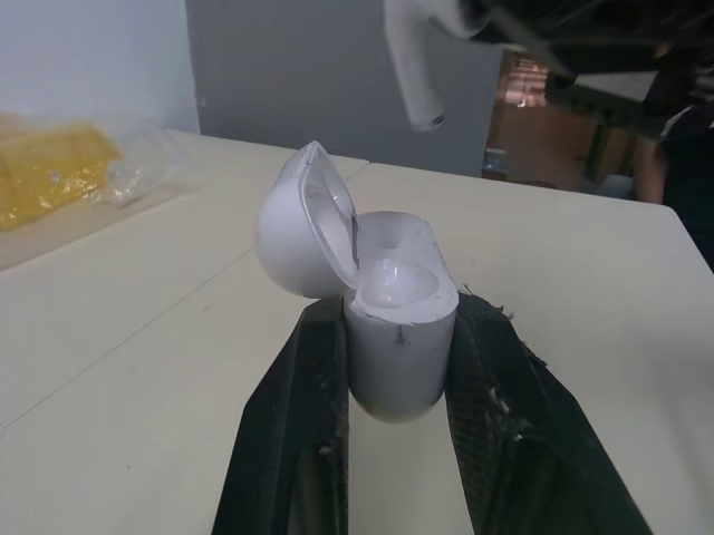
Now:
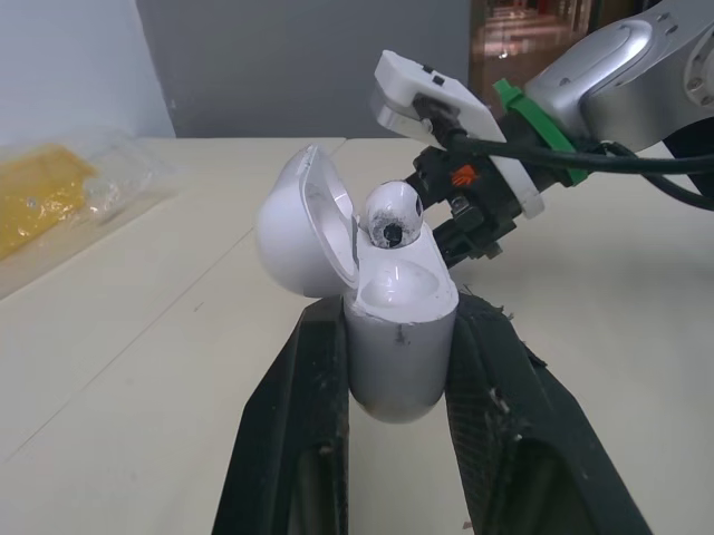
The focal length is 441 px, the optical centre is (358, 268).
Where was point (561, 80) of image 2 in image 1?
moved
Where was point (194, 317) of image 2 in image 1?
[203, 313]
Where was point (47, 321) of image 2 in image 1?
[57, 295]
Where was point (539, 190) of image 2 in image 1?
moved
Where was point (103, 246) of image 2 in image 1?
[119, 230]
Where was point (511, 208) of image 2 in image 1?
moved
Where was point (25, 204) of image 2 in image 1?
[50, 177]
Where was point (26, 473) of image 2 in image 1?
[22, 442]
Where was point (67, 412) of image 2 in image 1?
[68, 388]
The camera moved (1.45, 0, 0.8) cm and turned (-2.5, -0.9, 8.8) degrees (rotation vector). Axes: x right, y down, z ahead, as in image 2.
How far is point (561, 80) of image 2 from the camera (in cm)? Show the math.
Match in image 1: it moved, so can't triangulate
Depth by eye ≈ 21.4 cm
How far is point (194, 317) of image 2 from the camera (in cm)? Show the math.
Match in image 1: (203, 313)
Lens distortion: small
Without the rotation = (203, 313) rotated by (2.5, 0.9, -8.8) degrees = (219, 316)
Disparity in x = 219 - 194 = 25 px
Pixels from centre = 219 - 358 = -139 px
Depth = (focal length × move right - pixels from centre × move ahead) / disparity = (441 × 1.45 - (-139) × 0.8) / 25 = (639.45 - (-111.2)) / 25 = 750.65 / 25 = 30.0 cm
